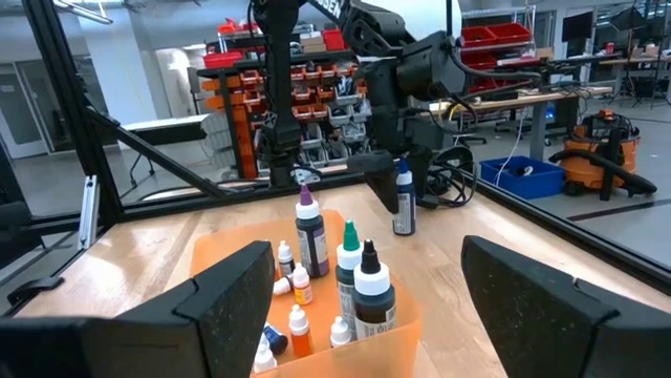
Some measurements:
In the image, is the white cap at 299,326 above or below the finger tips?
In the image, the white cap at 299,326 is below the finger tips.
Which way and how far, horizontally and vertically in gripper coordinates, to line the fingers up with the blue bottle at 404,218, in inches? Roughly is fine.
The gripper should go 3 inches to the right and 6 inches down.
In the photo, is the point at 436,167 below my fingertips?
No.
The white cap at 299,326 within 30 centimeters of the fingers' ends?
Yes.
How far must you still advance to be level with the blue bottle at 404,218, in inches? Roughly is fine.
14 inches or so.
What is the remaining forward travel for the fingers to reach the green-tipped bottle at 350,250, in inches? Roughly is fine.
6 inches.
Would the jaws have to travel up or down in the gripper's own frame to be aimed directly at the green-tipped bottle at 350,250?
It's down in the gripper's frame.
